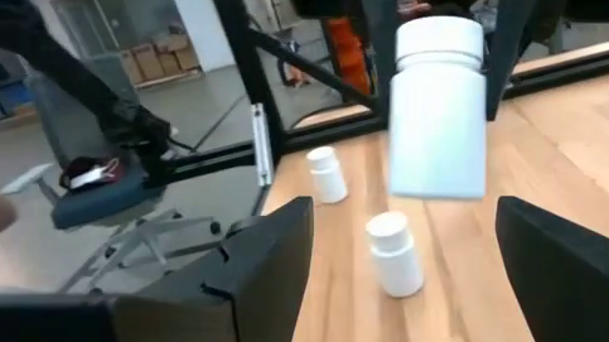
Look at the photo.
the white pill bottle at column 439, row 164 is the destination; in depth from the camera, the bottle cap at column 388, row 230 goes closer
Horizontal centring requires the white pill bottle at column 439, row 164 to move toward the left.
The vertical direction in the image that takes the gripper away from the bottle cap at column 388, row 230 is up.
